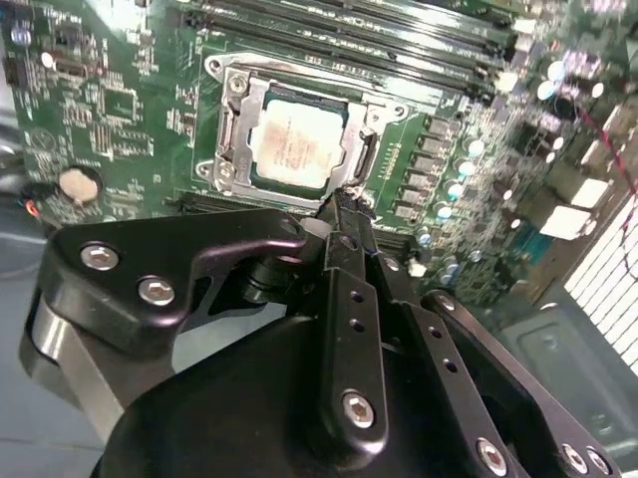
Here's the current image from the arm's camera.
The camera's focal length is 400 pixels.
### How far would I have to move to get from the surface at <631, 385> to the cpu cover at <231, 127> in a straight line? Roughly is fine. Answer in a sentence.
The 3D distance between the surface at <631, 385> and the cpu cover at <231, 127> comes to 22 centimeters.

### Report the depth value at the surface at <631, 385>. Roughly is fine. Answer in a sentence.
Along the camera's viewing axis, the surface at <631, 385> is 18 centimeters out.

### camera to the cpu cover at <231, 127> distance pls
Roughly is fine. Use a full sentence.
The distance between the camera and the cpu cover at <231, 127> comes out to 20 centimeters.

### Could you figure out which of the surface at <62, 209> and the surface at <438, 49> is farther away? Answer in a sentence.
Comparing the surface at <438, 49> and the surface at <62, 209>, the more distant object is the surface at <62, 209>.

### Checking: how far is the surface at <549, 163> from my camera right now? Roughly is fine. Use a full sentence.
The distance between the camera and the surface at <549, 163> comes out to 22 centimeters.

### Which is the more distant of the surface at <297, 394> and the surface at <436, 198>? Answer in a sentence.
Measured from the camera, the farther of the surface at <297, 394> and the surface at <436, 198> is the surface at <436, 198>.

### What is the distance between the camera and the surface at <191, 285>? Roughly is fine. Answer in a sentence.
The range from the camera to the surface at <191, 285> is 7 centimeters.

